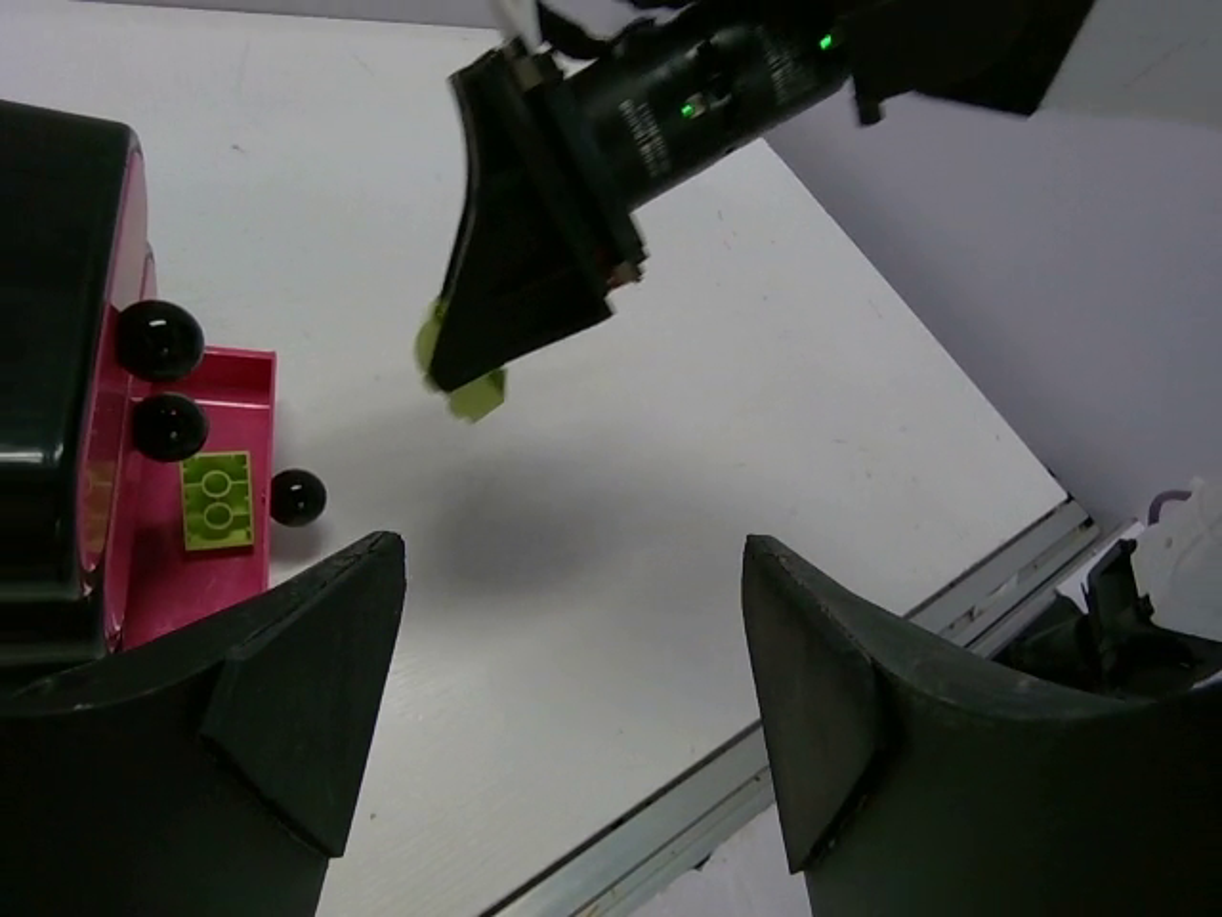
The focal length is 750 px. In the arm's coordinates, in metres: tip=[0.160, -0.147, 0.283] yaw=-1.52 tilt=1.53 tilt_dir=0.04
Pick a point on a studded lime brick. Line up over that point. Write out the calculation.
Studded lime brick: pixel (218, 511)
Spot straight below the gripper: (356, 819)
Offset right in the picture ≈ -0.099 m
Offset up in the picture ≈ 0.131 m
Picture right, in the arm's axes = (cos(yaw), sin(yaw)) = (cos(-1.52), sin(-1.52)) = (0.051, -0.999)
Picture up, in the arm's axes = (-sin(yaw), cos(yaw)) = (0.999, 0.051)
Move = offset right · picture right + offset up · picture up = -0.099 · (0.051, -0.999) + 0.131 · (0.999, 0.051) = (0.126, 0.106) m
Target = tip + move = (0.160, -0.147) + (0.126, 0.106) = (0.286, -0.041) m
Length of the move = √(0.126² + 0.106²) = 0.165 m
Lined up before moving (within 0.02 m)? 0.165 ≥ 0.02, so no
